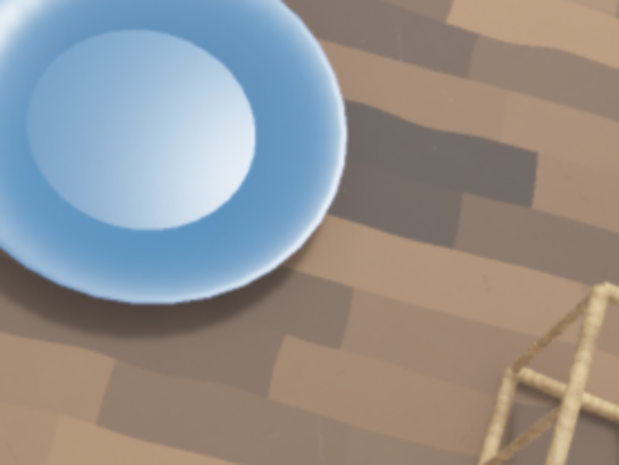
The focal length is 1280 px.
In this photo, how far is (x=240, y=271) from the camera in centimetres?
51.7

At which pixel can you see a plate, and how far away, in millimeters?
(139, 124), 548 millimeters

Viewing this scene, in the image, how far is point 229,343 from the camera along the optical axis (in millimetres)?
518

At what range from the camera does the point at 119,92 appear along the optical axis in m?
0.55

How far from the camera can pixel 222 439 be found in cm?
50.0
